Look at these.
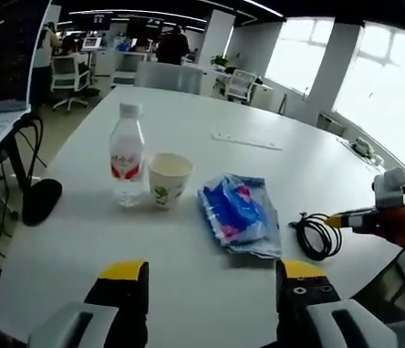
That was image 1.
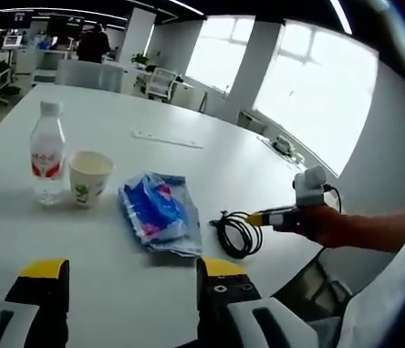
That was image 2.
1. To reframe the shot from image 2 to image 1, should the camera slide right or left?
left
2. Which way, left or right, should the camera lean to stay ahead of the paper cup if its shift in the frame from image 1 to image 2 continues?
left
